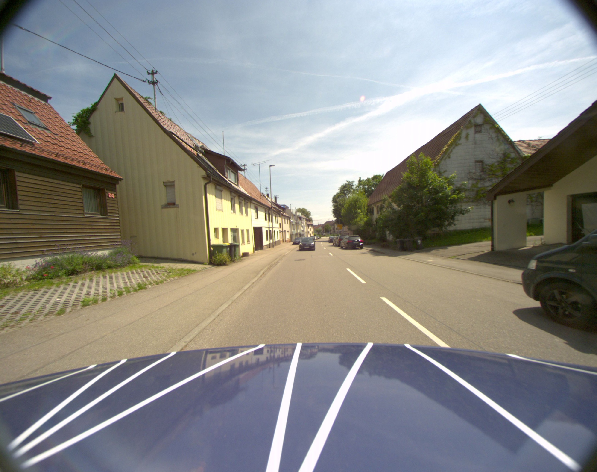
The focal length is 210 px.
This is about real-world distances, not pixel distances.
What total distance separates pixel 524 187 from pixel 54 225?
18.5 m

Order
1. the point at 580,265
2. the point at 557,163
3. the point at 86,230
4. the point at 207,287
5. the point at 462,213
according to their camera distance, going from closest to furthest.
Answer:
the point at 580,265, the point at 207,287, the point at 86,230, the point at 557,163, the point at 462,213

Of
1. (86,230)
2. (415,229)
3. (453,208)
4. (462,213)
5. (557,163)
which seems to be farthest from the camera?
(415,229)

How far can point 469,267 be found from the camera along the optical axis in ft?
28.9

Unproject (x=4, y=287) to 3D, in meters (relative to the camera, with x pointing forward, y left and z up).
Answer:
(5.06, 7.13, -1.17)

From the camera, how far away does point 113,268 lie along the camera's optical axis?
24.4 ft

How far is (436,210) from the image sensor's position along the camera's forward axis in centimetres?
1557

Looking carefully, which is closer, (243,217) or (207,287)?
(207,287)

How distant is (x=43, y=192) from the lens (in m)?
6.09

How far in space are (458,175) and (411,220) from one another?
17.8 feet

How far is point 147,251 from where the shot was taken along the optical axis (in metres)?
10.3

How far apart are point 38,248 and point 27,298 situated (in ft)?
6.05

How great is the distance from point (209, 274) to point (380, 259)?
10.5m

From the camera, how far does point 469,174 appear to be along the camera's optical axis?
16759mm

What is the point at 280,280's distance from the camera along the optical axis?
805 cm

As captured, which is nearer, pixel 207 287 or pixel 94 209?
pixel 207 287

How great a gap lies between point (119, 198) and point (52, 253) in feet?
16.0

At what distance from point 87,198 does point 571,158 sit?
19.0 m

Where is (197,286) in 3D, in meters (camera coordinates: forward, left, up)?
(6.65, 3.24, -1.51)

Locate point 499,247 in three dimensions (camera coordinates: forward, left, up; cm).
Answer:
(1052, -1001, -45)

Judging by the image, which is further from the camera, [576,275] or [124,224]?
[124,224]

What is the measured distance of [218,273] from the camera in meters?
8.79

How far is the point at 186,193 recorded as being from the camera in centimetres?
997
